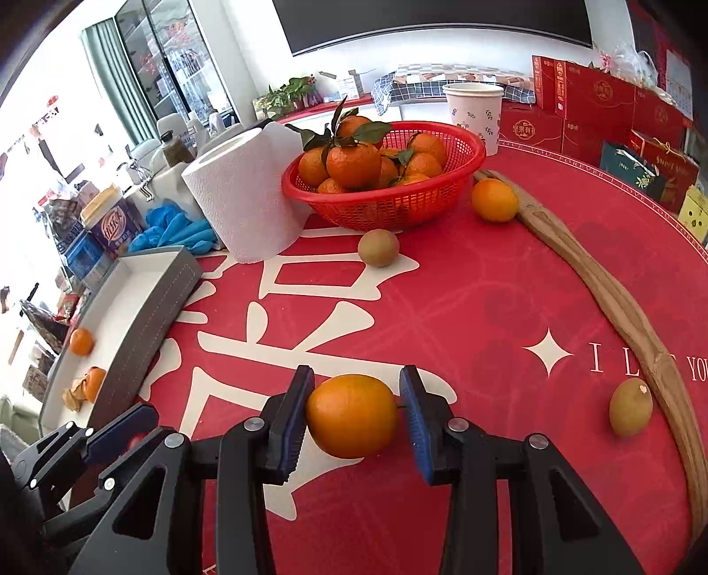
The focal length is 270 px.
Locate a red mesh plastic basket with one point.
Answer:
(399,208)

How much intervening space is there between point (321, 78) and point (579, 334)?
190.9cm

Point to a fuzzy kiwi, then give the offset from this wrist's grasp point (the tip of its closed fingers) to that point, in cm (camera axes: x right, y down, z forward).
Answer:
[378,247], offset (1.2, -7.1, 3.8)

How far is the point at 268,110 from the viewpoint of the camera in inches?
58.47

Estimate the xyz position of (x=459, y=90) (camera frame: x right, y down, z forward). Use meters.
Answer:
(0.106, -0.219, 0.203)

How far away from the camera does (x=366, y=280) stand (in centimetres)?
17.9

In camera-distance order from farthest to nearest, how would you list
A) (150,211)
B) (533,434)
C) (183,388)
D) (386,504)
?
(150,211) → (183,388) → (386,504) → (533,434)

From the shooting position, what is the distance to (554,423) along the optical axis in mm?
94

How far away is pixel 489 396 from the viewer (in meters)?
0.113

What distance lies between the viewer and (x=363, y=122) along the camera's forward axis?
0.183m

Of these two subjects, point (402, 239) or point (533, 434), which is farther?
point (402, 239)

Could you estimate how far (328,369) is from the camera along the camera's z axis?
0.144 meters

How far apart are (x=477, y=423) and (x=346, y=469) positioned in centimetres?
6.4

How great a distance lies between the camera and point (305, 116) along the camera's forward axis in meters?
1.353

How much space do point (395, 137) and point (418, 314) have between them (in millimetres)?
208

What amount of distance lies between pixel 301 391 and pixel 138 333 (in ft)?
0.560

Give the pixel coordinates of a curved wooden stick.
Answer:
(620, 305)

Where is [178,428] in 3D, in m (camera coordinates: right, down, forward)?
(-0.119, 0.084, 0.139)

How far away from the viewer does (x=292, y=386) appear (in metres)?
0.098

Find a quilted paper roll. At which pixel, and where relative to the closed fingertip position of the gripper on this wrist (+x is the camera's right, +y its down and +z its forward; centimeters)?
[244,203], offset (-8.5, -11.1, 5.4)

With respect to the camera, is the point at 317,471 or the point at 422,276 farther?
the point at 422,276
